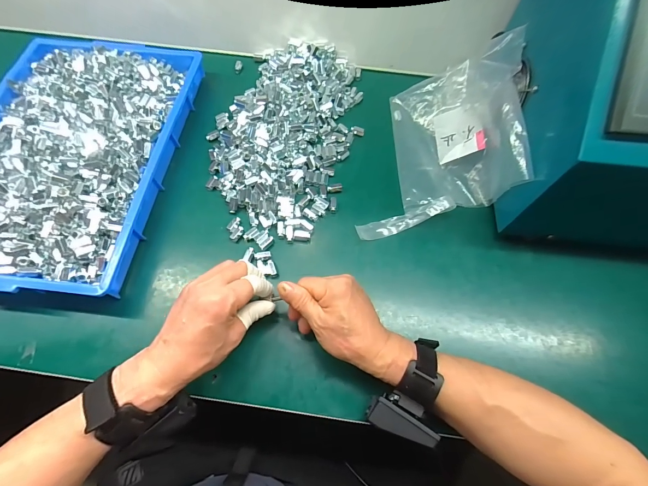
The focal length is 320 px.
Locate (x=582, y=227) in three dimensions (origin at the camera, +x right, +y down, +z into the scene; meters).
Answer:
(0.553, -0.033, 0.688)

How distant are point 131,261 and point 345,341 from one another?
0.300m

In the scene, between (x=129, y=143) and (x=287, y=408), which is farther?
(x=129, y=143)

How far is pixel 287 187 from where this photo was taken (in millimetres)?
459

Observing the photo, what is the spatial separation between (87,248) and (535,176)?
535 mm

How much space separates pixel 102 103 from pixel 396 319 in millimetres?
513

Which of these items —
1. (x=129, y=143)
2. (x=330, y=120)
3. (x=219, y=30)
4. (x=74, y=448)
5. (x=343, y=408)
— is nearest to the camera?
(x=74, y=448)

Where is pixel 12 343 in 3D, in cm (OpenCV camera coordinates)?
(-36.3, 11.8, 37.5)

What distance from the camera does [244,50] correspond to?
59.8 centimetres

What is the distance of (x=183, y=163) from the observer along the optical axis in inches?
19.29

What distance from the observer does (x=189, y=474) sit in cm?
46.5

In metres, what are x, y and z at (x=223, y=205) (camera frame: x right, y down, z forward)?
(-0.144, -0.053, 0.459)

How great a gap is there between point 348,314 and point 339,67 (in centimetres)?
44.9

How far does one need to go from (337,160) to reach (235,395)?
35.0cm

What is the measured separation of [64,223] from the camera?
1.278 ft

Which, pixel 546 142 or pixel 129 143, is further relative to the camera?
pixel 129 143

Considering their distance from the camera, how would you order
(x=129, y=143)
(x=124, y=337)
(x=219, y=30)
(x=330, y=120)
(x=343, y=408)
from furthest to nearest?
(x=219, y=30)
(x=330, y=120)
(x=129, y=143)
(x=124, y=337)
(x=343, y=408)

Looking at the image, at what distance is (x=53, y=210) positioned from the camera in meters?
0.392

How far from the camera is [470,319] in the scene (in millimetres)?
400

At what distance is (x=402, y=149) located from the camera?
0.509 meters

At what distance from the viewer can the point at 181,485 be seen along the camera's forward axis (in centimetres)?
45.9

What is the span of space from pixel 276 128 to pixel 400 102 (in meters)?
0.219

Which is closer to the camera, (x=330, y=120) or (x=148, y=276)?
(x=148, y=276)
